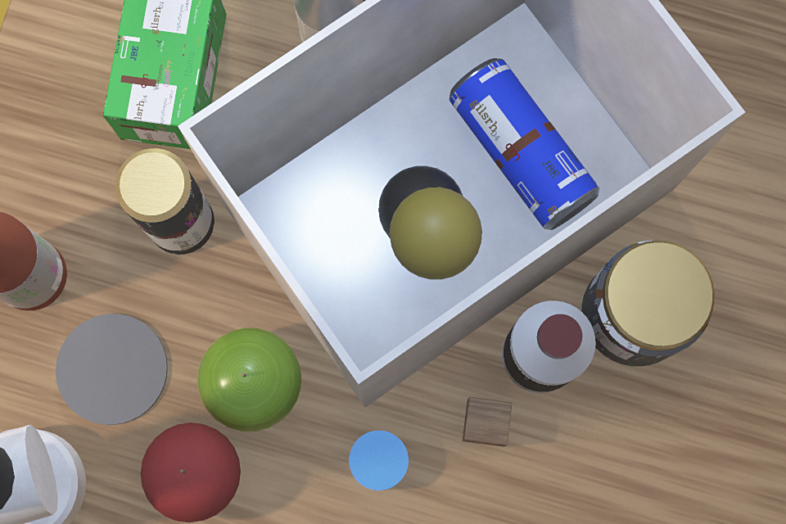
What's the distance to the cap at column 378, row 460 from the camera position (millimeters)? Number only. 1003
Distance between the can at column 164, row 201 and the ball at column 435, row 233 please
Use millimeters. Number only. 189
Looking at this photo, what's the depth of the ball at column 435, row 233 (millimeters)? Number only. 930
What distance separates the spot at pixel column 199, row 218 from the camera (millimeters)? Number only. 990
Give me the depth of the coaster at column 111, row 369. Use millimeters. Number only. 1036
Estimate the distance that separates the cap at column 378, row 460 and the coaster at column 111, row 369. Use millimeters. Number only. 220
So how far away from us is the can at column 164, row 201 in this picture (millimeters)? Number only. 927
